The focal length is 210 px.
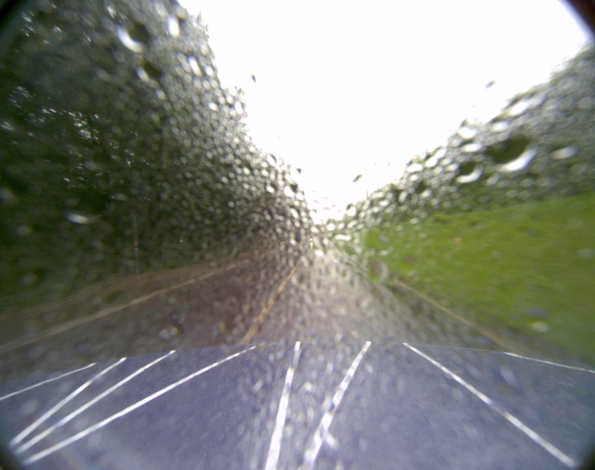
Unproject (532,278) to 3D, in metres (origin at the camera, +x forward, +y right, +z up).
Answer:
(3.56, 3.98, -0.71)

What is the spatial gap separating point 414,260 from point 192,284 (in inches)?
323

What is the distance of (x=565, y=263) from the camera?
131 inches

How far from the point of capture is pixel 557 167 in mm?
5764

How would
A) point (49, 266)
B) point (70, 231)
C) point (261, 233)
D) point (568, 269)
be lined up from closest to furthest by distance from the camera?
1. point (568, 269)
2. point (49, 266)
3. point (70, 231)
4. point (261, 233)

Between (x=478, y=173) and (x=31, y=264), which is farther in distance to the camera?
(x=478, y=173)

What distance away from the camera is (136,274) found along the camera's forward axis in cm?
937

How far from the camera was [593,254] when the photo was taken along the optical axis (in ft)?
10.1

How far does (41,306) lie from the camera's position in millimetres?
5328

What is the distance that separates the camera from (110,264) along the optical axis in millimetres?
8521

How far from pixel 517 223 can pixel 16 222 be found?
37.2ft

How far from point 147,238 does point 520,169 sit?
14752mm

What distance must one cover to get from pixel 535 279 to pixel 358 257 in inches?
374

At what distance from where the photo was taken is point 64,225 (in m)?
5.69

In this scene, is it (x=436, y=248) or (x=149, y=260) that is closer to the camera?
(x=436, y=248)

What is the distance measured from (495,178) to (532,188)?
116 centimetres

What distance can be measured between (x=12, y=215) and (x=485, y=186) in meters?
14.0

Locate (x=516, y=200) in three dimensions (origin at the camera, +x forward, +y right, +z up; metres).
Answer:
(6.93, 7.22, 1.22)

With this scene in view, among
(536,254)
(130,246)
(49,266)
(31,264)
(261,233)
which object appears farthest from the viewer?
(261,233)

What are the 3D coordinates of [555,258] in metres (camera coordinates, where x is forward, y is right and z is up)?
(3.49, 4.29, -0.36)

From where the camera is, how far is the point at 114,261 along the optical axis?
27.9 ft

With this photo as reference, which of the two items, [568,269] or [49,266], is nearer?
[568,269]

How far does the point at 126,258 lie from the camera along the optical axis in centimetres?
905
